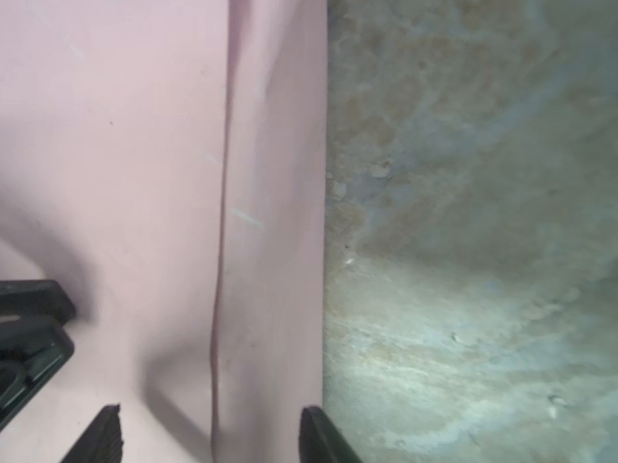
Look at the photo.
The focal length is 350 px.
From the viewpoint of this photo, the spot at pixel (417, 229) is 14.6 cm away.
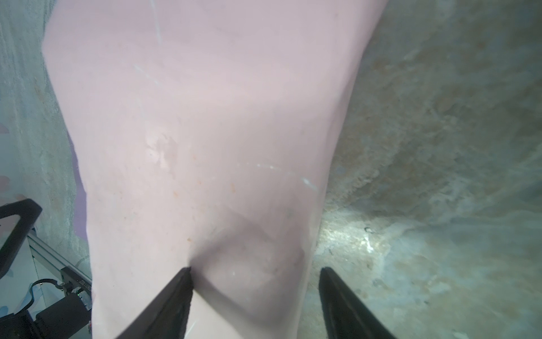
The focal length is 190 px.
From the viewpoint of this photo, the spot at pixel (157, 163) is 7.9 cm away.
